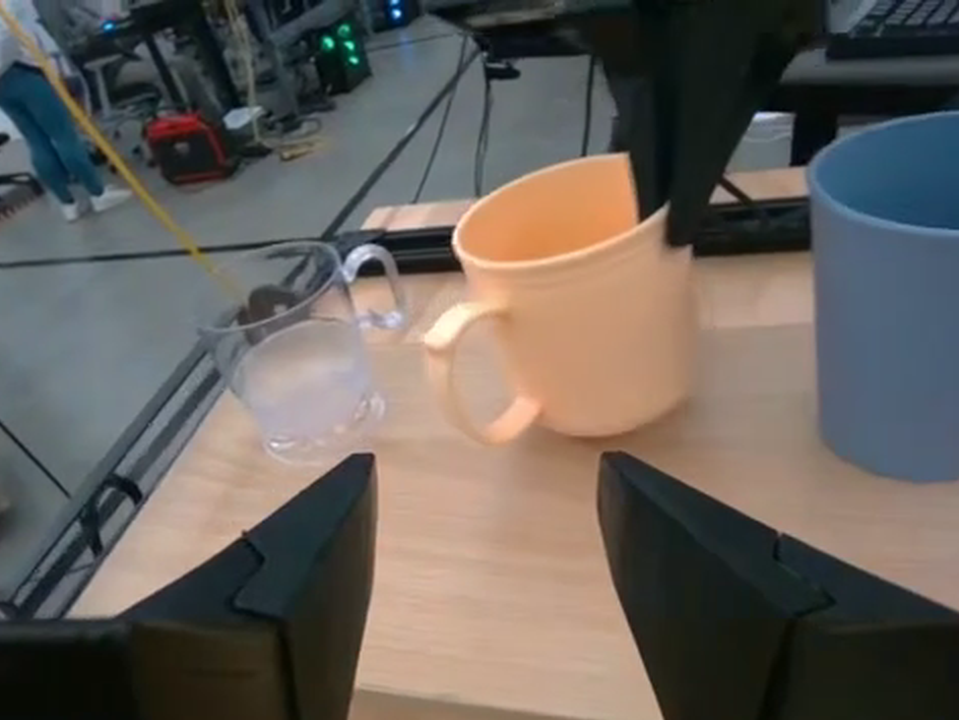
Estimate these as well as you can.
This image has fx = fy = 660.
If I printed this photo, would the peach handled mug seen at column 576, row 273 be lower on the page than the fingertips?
No.
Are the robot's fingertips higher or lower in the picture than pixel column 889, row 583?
Higher.
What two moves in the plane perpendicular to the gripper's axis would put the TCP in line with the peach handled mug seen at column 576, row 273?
3.6 cm to the right, 1.4 cm up.
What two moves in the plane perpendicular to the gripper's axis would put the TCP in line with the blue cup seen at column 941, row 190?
16.4 cm to the right, 3.8 cm up.
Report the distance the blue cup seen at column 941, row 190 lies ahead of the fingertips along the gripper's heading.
Approximately 13.4 cm.
